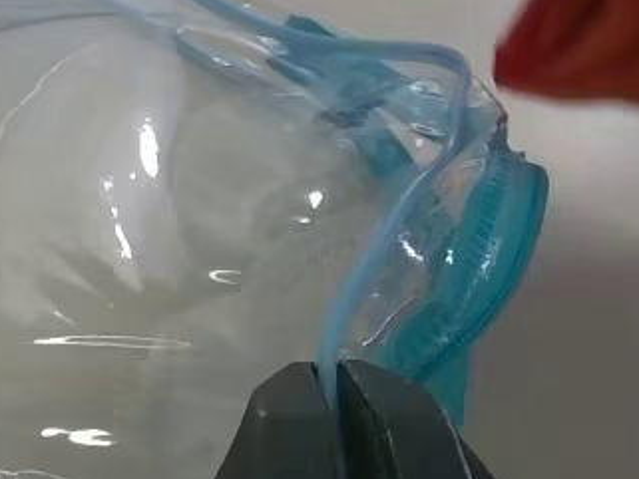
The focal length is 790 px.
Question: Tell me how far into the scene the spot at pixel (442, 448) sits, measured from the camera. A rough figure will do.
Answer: 7cm

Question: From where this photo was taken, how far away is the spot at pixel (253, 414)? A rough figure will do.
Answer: 7cm

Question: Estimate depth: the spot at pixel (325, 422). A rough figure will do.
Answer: 7cm

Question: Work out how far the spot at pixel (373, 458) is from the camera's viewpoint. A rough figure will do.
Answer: 7cm

